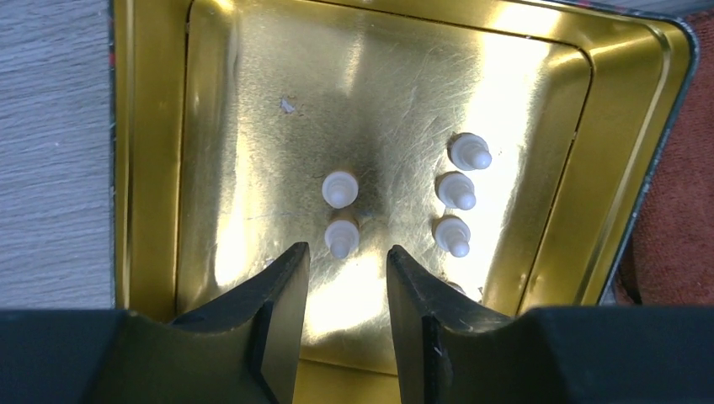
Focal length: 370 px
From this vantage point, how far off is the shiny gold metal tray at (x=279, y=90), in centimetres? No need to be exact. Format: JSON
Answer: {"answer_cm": 16}
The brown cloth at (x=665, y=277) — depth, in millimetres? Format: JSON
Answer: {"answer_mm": 131}
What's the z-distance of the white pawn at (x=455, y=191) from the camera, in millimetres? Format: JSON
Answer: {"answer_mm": 153}
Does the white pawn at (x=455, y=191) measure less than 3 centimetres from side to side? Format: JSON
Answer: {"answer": true}
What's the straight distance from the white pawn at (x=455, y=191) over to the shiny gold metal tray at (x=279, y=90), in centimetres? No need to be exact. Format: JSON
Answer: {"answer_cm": 9}
